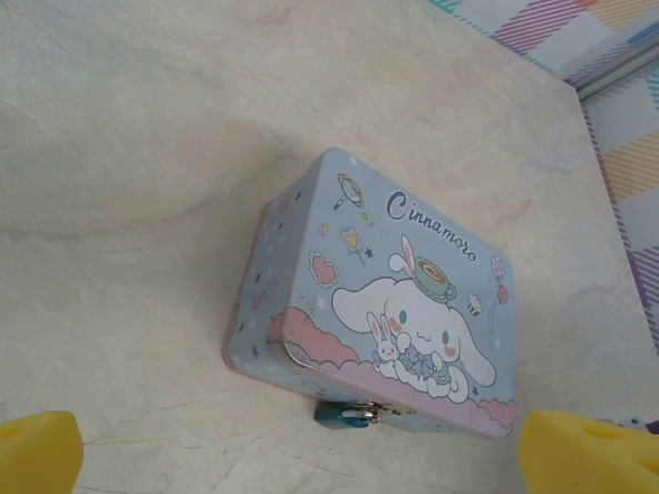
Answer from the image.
- Work out how far the gripper fingertips are from the pale blue cartoon tin seen at column 372, row 300. Use a full sentence.
- The pale blue cartoon tin seen at column 372, row 300 lies roughly 14.9 cm from the fingertips.
- Should the end effector go left or right so it's aligned with the small bluish padlock seen at column 338, row 417? Use a full sentence.
- The small bluish padlock seen at column 338, row 417 lies to the gripper's right.
- Give me the range from the camera to the small bluish padlock seen at column 338, row 417. Use a full sentence.
- The camera depth at the small bluish padlock seen at column 338, row 417 is 26.4 cm.
